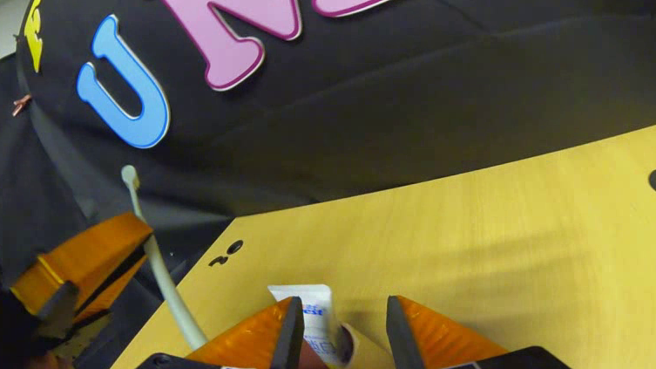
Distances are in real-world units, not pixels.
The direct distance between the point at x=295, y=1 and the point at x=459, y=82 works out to 233 mm.
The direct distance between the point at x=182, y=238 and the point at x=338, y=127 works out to 749 mm.
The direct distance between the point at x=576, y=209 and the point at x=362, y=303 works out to 300 mm.
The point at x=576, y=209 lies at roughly 237 mm from the camera.
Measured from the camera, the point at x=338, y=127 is 411 mm away.
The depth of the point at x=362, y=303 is 327 mm.
